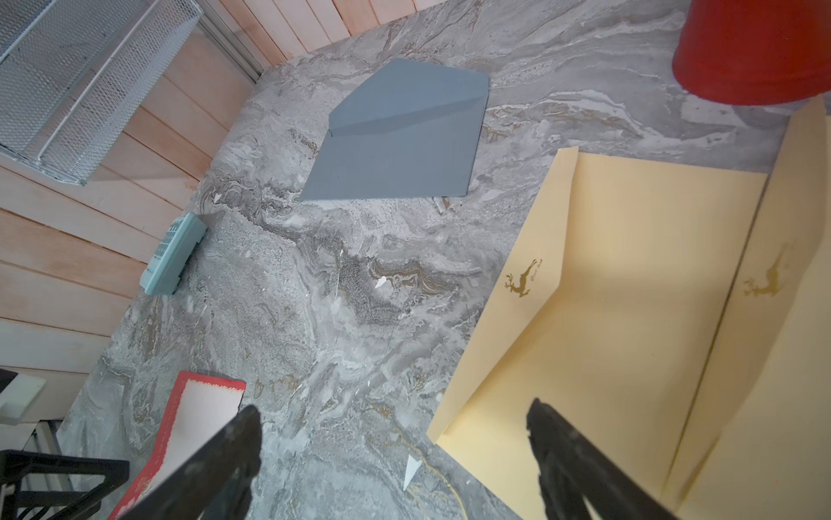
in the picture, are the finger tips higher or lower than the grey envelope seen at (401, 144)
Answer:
Lower.
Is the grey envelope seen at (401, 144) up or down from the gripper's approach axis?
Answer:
up
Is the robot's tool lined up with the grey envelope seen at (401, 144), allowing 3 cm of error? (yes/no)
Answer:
No.
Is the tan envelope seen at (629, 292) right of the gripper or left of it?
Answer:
right
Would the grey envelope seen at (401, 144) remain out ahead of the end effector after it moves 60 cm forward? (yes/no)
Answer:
No.
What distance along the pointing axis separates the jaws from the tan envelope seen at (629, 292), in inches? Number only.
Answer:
3.4
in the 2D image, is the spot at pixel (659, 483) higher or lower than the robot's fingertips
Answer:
Lower.
